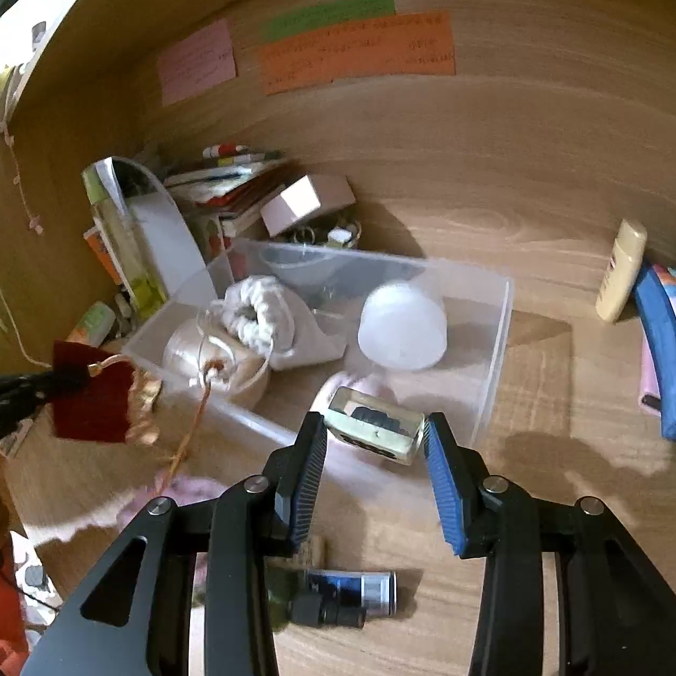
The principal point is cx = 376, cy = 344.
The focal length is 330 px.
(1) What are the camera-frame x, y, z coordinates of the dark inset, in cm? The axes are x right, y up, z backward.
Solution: (-0.3, -2.7, -11.8)
